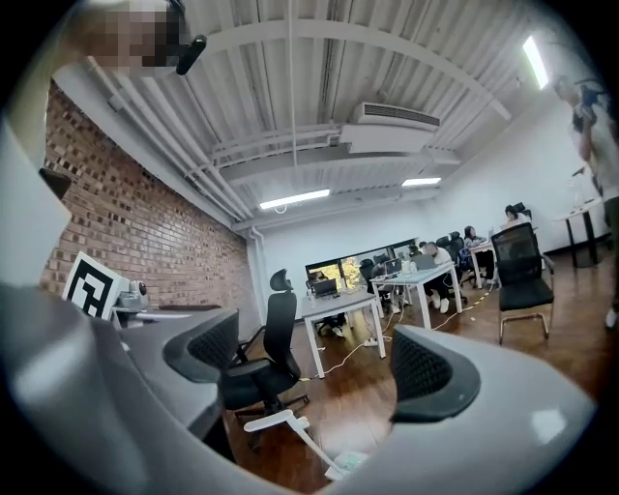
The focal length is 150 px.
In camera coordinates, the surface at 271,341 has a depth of 1.0 metres.
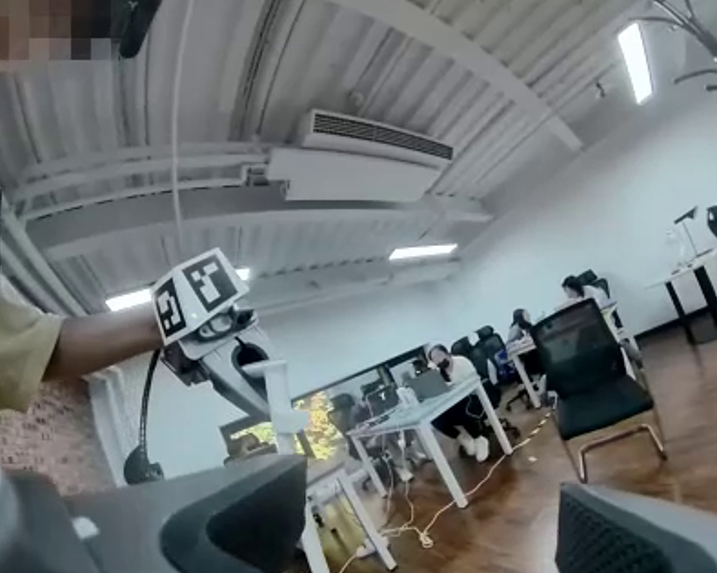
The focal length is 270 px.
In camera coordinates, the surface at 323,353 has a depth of 3.8 metres.
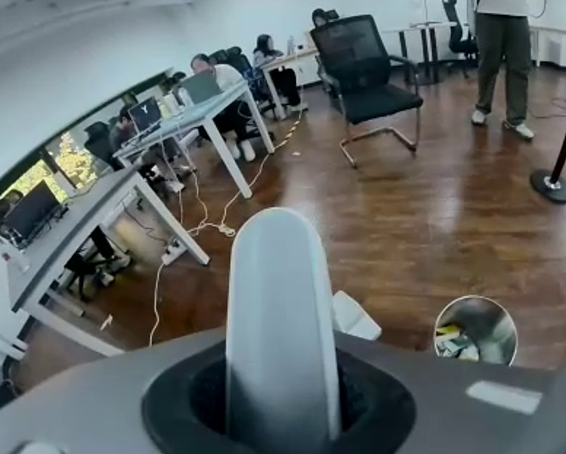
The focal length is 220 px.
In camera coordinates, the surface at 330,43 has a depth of 1.2 metres.
